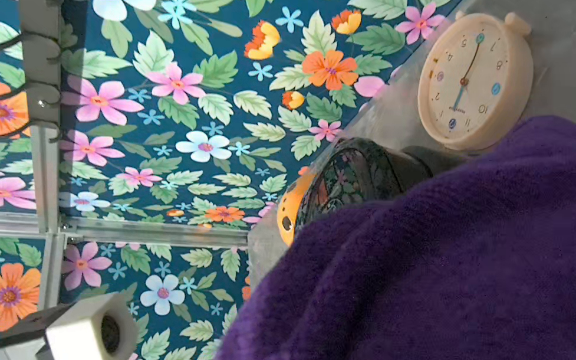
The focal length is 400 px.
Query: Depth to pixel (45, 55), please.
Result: Around 496 mm
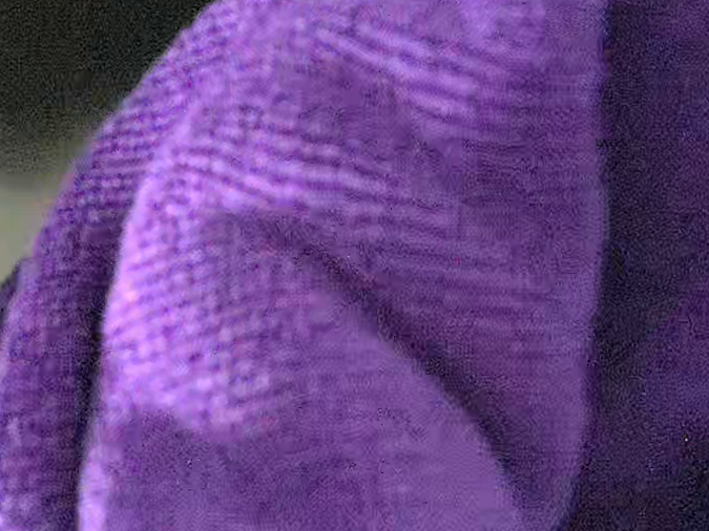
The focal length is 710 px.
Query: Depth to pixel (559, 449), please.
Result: Around 65 mm
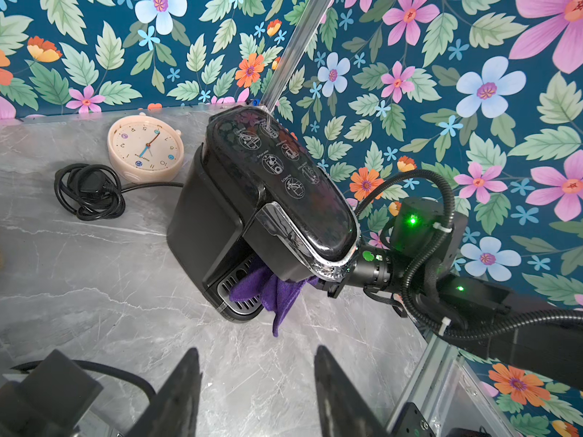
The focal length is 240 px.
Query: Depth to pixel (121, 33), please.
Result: Around 372 mm
